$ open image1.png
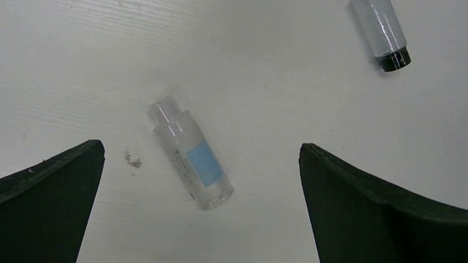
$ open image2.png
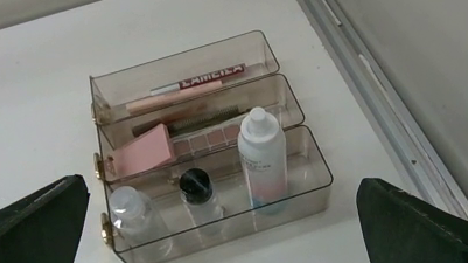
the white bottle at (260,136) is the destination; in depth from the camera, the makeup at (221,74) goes closer
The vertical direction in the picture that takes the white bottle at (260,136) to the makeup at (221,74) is up.
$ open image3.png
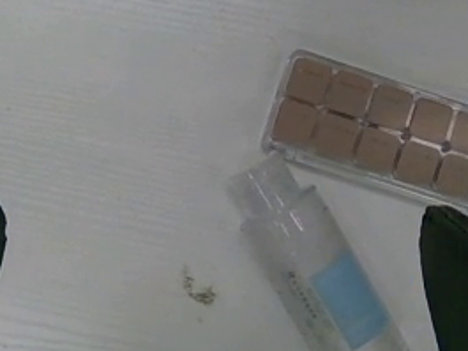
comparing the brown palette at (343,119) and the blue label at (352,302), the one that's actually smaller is the blue label.
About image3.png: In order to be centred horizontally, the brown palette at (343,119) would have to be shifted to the left.
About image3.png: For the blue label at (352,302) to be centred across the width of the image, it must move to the left.
